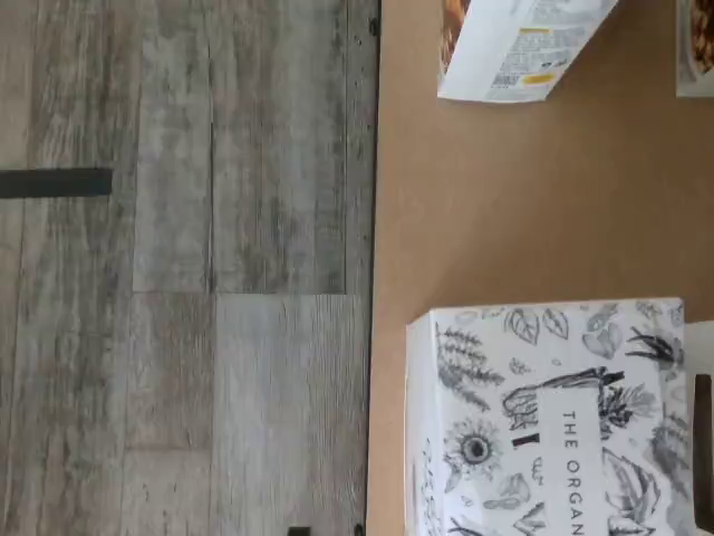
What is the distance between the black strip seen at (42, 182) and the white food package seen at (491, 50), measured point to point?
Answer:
0.298 m.
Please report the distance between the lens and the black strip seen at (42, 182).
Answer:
0.434 m.
